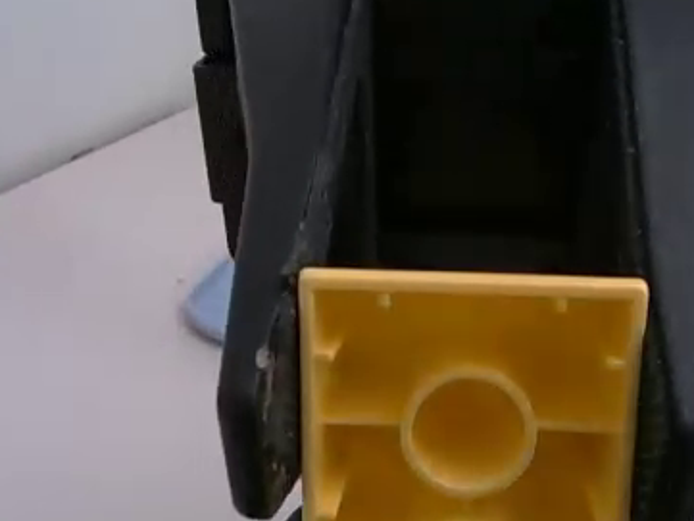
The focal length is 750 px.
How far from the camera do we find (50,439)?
16.63 inches

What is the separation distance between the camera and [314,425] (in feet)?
0.233

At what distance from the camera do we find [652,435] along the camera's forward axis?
0.064 metres

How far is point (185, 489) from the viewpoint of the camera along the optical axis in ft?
1.362

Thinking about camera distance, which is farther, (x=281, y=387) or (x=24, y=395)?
(x=24, y=395)

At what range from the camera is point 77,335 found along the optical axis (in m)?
0.506

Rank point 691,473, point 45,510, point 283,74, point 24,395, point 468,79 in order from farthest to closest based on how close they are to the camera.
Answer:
point 24,395 > point 45,510 > point 468,79 > point 283,74 > point 691,473

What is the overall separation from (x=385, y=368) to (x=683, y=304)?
29mm

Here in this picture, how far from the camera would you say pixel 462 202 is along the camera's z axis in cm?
14.0

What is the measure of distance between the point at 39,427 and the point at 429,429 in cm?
40.2

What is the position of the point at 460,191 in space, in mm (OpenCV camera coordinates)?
(21, -13, 139)

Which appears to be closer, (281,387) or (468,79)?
(281,387)

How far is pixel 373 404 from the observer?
0.071 meters

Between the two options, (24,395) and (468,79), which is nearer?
(468,79)

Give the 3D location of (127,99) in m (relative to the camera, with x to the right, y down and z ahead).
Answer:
(-0.215, -0.161, 0.788)

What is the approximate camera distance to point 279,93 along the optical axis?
0.307 ft

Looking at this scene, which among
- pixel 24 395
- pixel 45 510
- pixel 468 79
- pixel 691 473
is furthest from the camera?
pixel 24 395

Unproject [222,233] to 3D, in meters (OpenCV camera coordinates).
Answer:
(-0.108, -0.024, 0.686)

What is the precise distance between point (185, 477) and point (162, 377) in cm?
8.6

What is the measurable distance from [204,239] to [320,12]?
57.4 centimetres

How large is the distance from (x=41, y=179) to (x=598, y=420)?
0.676 metres

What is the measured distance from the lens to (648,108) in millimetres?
87

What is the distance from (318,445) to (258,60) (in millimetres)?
51
